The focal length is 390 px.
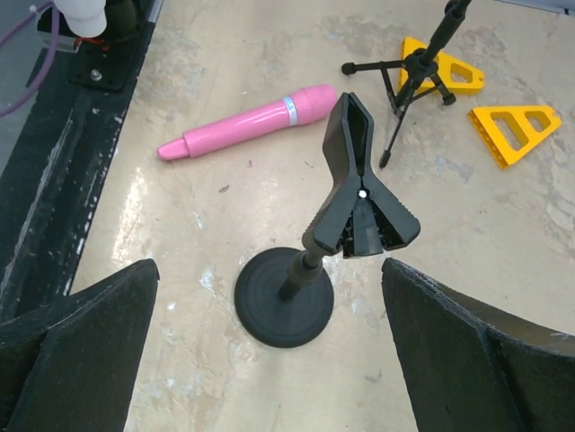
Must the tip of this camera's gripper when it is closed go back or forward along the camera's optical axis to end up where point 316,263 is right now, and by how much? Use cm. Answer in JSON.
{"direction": "forward", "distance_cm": 14.4}

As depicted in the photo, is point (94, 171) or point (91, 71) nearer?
point (94, 171)

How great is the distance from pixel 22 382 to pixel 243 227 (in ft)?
1.285

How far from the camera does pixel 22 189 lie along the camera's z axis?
0.427 metres

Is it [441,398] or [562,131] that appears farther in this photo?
[562,131]

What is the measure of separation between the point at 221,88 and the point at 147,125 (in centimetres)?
11.2

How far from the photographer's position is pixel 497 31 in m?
0.655

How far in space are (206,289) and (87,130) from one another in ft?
0.815

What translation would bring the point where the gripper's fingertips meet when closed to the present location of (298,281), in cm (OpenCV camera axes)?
(1.7, 2.5, 17.3)

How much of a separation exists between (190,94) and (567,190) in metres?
0.533

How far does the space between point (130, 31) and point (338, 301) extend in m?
0.438

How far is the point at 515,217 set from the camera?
52.2 cm

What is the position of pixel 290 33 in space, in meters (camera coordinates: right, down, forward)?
(0.004, -0.271, 0.584)

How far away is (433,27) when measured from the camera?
635 mm

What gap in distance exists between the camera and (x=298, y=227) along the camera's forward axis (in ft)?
1.542

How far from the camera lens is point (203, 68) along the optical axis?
53.6 cm

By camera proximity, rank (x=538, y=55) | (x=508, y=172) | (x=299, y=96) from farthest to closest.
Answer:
1. (x=538, y=55)
2. (x=508, y=172)
3. (x=299, y=96)

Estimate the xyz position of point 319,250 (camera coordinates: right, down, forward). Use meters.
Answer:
(0.015, 0.016, 0.184)

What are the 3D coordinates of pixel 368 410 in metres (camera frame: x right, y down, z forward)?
(0.084, 0.203, 0.406)

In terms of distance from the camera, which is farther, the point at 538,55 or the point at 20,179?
the point at 538,55

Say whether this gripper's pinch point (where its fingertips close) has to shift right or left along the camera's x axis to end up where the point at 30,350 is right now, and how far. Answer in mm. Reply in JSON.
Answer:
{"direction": "left", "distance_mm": 40}

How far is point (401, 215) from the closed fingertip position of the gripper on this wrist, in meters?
0.076

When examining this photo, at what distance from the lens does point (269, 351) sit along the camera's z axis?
41.2 cm

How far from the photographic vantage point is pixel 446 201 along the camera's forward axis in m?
0.516

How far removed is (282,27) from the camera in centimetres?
58.6

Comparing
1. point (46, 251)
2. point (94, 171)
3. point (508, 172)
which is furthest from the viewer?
point (508, 172)

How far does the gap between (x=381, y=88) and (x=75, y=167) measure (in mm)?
424
